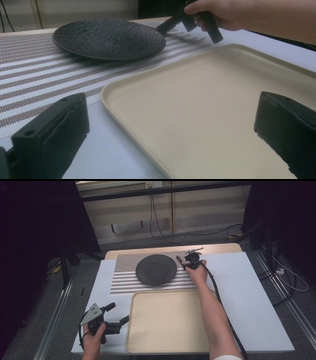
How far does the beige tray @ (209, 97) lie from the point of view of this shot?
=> 25.7 cm
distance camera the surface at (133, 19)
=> 182.8 cm
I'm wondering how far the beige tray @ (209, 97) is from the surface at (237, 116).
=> 4.4 cm
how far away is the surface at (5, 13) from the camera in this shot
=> 108.2 cm
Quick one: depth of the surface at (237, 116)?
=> 23.1 cm
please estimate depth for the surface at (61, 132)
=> 6.6 cm
